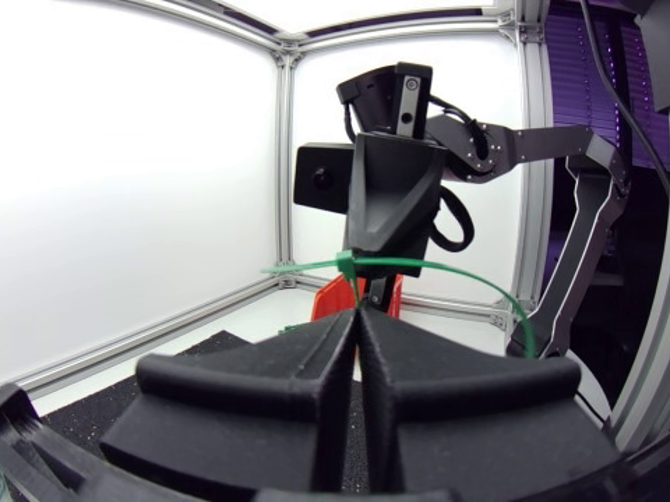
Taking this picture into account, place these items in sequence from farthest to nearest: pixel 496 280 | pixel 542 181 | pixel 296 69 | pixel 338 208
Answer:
pixel 296 69 → pixel 496 280 → pixel 542 181 → pixel 338 208

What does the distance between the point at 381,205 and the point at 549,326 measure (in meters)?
0.362

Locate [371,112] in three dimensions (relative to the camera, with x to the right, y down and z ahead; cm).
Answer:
(3.0, -11.4, 24.2)

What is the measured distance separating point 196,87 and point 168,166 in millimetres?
211

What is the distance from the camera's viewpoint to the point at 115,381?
0.462 meters

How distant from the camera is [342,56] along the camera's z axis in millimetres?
799

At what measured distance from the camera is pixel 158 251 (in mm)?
652

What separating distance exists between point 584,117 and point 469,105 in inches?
75.16

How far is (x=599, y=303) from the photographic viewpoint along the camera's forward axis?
0.989m

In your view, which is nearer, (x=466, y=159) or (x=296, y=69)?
(x=466, y=159)

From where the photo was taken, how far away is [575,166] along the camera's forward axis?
12.57 inches

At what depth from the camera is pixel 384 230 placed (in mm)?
123

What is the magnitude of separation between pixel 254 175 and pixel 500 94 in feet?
2.335

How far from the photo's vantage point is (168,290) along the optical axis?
2.255 ft

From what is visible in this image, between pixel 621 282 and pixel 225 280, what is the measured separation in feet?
4.863

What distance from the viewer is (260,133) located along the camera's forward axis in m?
0.883

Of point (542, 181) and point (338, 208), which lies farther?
point (542, 181)

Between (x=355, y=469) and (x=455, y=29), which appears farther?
(x=455, y=29)

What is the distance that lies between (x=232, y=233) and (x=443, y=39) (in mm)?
780

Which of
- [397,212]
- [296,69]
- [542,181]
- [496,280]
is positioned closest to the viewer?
[397,212]

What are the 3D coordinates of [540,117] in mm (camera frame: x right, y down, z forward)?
(465, -297, 561)

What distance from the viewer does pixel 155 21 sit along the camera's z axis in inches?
19.33

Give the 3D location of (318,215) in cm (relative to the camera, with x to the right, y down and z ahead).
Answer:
(-4.9, -10.8, 95.6)
